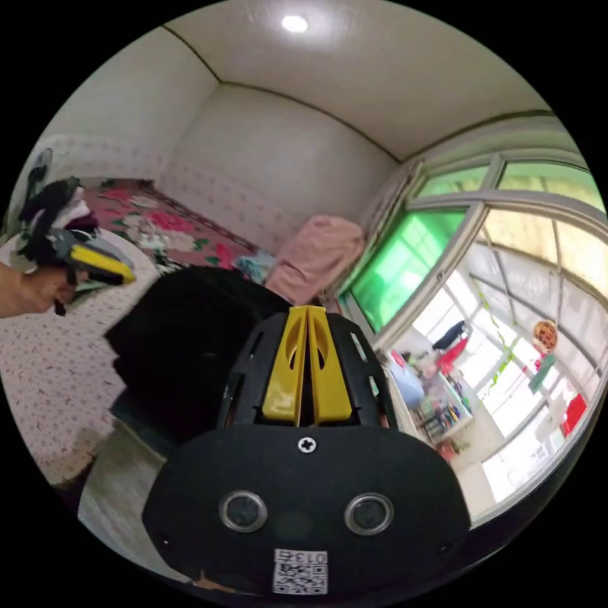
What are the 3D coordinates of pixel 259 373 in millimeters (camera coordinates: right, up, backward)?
(-20, -29, -74)

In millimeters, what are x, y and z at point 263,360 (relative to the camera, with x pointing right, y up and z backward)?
(-20, -24, -79)

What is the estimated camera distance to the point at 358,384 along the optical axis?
0.069 meters

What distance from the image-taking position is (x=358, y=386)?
2.69 inches

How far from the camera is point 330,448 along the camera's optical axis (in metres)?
0.043

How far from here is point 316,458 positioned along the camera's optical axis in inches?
1.62

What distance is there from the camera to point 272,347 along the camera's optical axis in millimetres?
86

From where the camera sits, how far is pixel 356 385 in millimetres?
69

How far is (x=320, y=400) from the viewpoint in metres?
0.064

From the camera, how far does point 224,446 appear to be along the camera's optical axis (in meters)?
0.042

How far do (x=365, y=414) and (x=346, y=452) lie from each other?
20 millimetres

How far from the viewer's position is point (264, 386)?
0.225 feet

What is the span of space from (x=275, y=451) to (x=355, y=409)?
3.4 centimetres

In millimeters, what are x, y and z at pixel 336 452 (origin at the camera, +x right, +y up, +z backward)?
(9, -43, -42)
